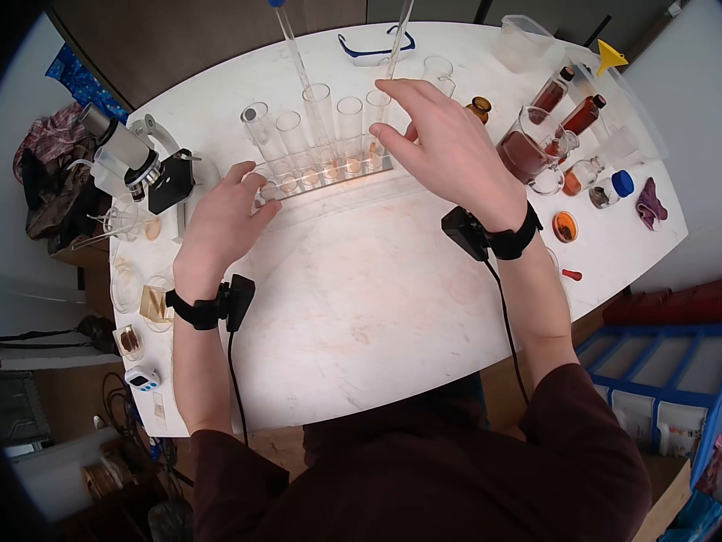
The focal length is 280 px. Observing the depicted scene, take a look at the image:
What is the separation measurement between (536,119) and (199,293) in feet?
2.178

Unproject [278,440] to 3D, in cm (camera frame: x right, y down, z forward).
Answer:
(-40.3, 79.6, 108.8)

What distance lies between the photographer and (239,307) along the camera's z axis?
320 millimetres

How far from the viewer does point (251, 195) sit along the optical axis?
31.6cm

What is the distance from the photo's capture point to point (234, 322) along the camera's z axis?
322 millimetres

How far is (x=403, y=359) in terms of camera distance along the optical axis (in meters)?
0.384

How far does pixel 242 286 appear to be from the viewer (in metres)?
0.312

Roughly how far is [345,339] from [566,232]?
0.429 meters

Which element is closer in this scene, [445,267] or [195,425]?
[195,425]

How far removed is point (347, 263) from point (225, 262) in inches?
7.17

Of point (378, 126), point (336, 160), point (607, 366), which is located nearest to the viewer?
point (378, 126)

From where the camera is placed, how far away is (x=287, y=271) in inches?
15.82

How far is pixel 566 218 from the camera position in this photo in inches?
15.86

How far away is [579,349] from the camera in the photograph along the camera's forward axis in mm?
1079

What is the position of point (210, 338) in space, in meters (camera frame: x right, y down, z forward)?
(-0.186, 0.083, 0.297)

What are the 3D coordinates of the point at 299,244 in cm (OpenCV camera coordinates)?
(-9.3, -3.9, 40.7)

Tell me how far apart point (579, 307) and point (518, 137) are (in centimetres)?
32.4

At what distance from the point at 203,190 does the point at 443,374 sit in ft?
1.623

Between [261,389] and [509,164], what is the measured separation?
20.70 inches

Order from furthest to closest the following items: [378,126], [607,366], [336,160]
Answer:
[607,366] > [336,160] > [378,126]

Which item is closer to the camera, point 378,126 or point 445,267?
point 378,126

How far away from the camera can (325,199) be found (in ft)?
1.382
